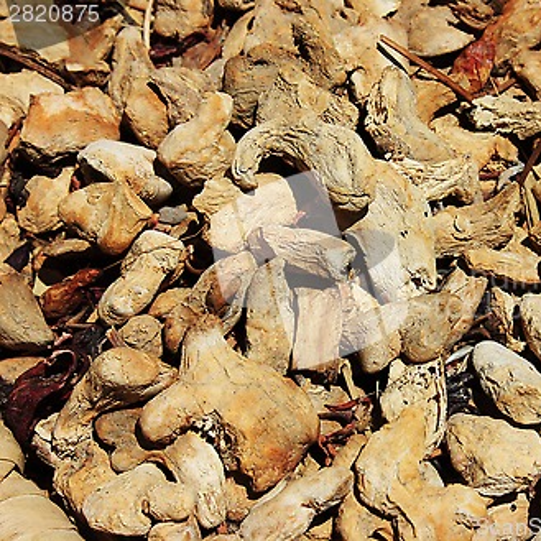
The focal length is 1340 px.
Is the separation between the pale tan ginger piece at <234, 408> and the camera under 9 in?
no

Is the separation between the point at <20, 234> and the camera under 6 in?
no

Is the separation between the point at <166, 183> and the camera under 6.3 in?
no

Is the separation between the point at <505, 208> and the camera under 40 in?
yes

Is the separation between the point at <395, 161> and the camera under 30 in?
yes

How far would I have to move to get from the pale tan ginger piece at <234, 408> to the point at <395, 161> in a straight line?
Estimated: 0.086 m.

